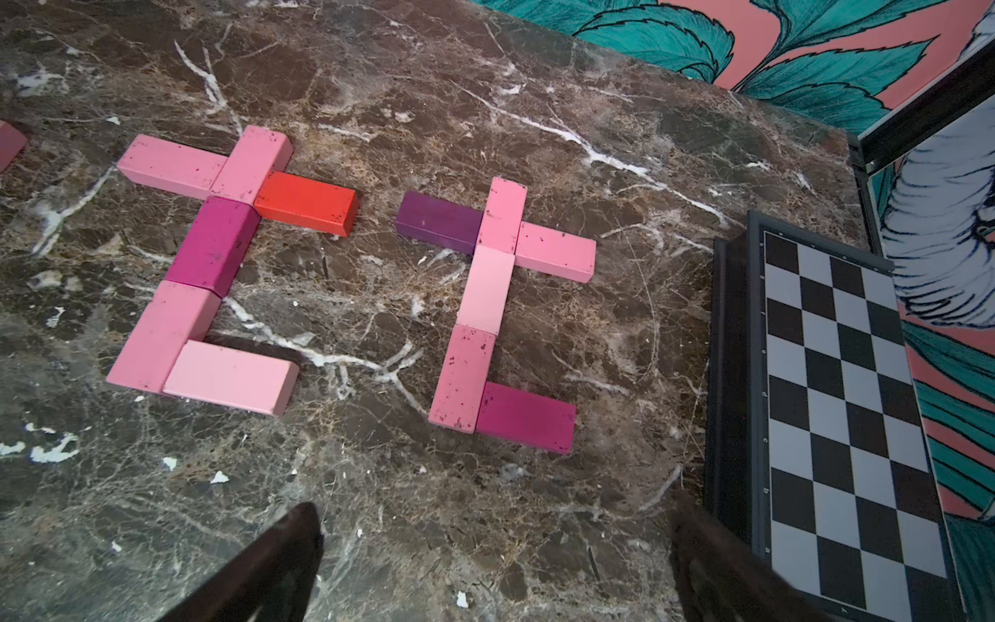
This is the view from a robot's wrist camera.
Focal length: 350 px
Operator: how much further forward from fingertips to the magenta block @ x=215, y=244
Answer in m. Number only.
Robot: 0.155
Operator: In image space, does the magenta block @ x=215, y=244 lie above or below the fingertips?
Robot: above
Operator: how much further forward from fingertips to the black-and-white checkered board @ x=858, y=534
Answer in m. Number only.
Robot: 0.069
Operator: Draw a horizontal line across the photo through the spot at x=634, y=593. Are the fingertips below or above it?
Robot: above
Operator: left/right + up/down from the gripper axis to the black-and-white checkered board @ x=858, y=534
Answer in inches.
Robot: right 8.4, then down 4.2
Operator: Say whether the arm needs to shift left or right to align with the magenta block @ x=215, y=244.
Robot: left
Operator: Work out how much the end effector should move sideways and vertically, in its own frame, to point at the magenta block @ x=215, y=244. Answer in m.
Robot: left 0.179, then up 0.028
